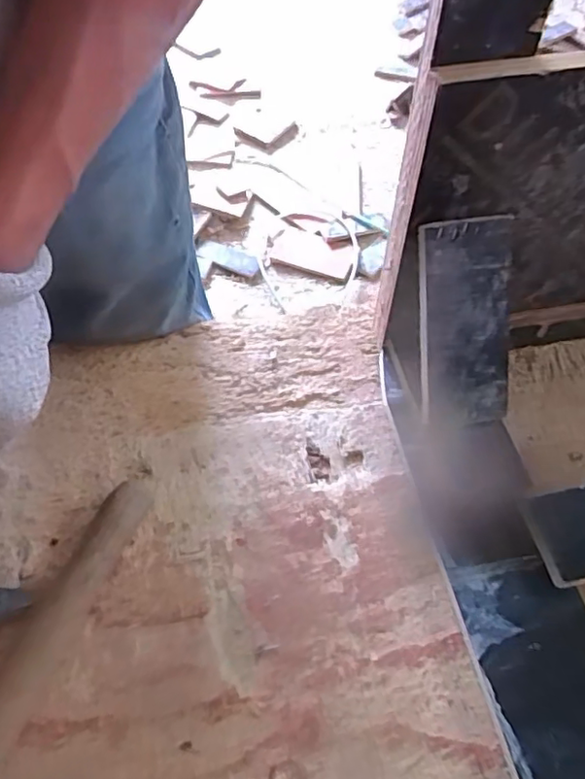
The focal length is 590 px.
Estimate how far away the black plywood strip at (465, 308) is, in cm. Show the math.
Endpoints: (465, 218), (465, 424)
Real size ≈ 14.4 cm
Size in pixels = 424 − 218 = 206 px
Depth = focal length × real size / size in pixels = 590 × 14.4 / 206 = 41.2 cm
